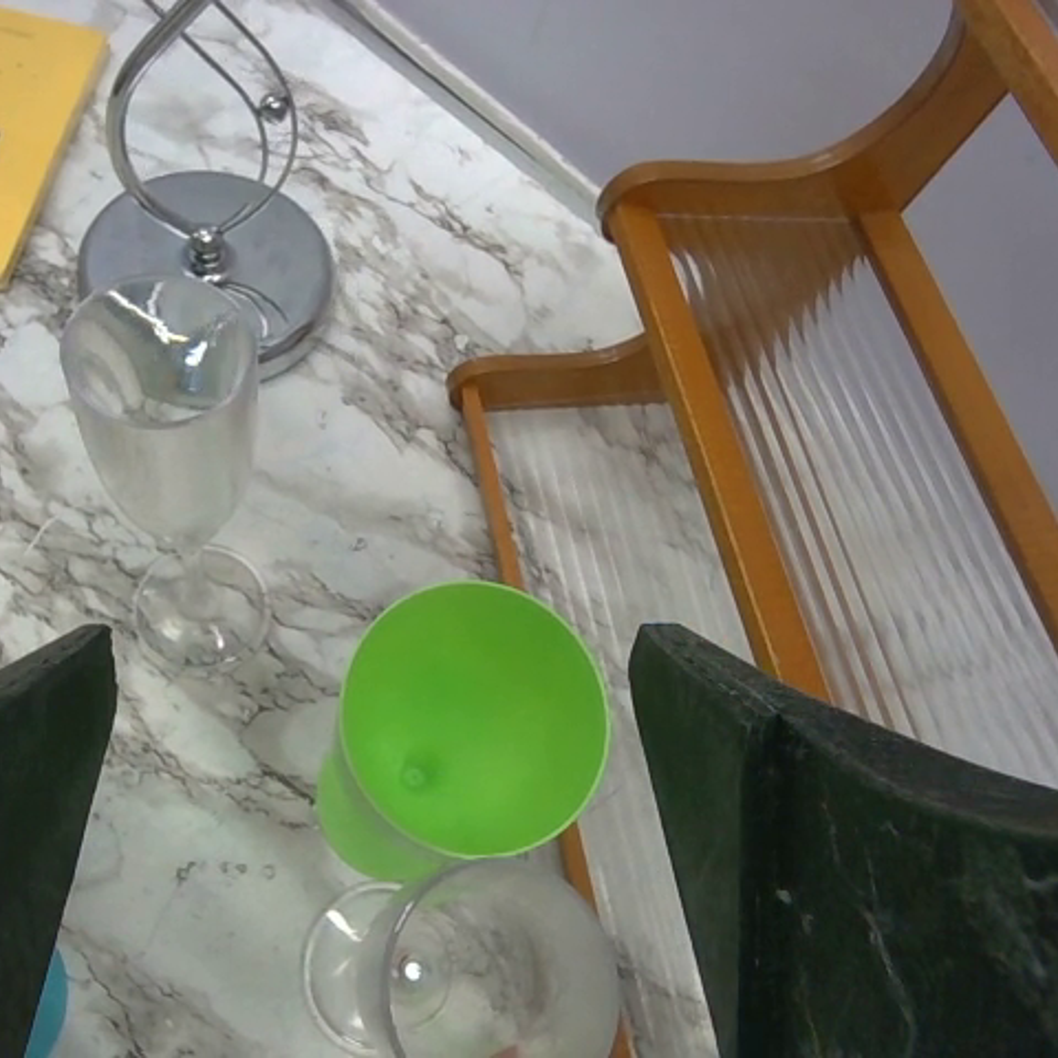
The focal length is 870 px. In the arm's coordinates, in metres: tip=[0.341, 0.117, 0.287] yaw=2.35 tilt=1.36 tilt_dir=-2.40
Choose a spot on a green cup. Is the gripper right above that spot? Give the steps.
Green cup: pixel (466, 754)
Spot straight below the gripper: (288, 851)
Error right in the picture ≈ 0.064 m
Error up in the picture ≈ 0.028 m
Picture right, in the arm's axes = (cos(yaw), sin(yaw)) = (cos(2.35), sin(2.35)) = (-0.703, 0.711)
Picture up, in the arm's axes = (-sin(yaw), cos(yaw)) = (-0.711, -0.703)
Move = error right × picture right + error up × picture up = 0.064 × (-0.703, 0.711) + 0.028 × (-0.711, -0.703) = (-0.065, 0.026) m
New position = tip + move = (0.341, 0.117) + (-0.065, 0.026) = (0.276, 0.143) m
Length of the move = √((-0.065)² + 0.026²) = 0.070 m
Lined up (within 0.02 m)? 0.070 ≥ 0.02, so no
